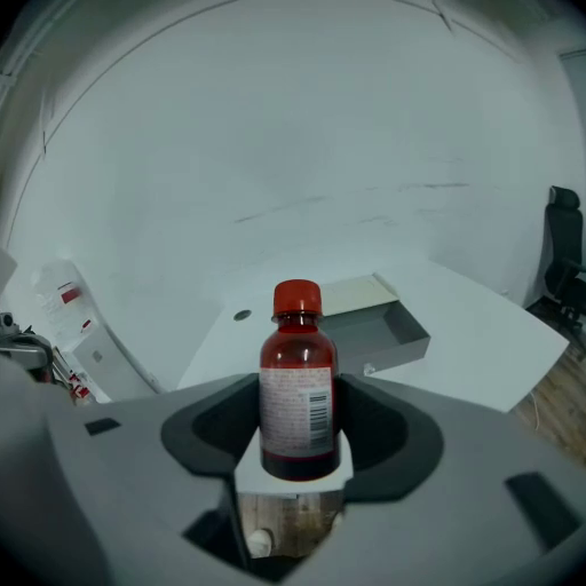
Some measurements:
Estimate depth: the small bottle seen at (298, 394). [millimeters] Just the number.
73
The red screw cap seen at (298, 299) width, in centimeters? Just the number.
1.8
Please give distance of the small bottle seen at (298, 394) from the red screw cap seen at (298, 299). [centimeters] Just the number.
4.9
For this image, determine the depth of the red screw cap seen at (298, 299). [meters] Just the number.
0.095
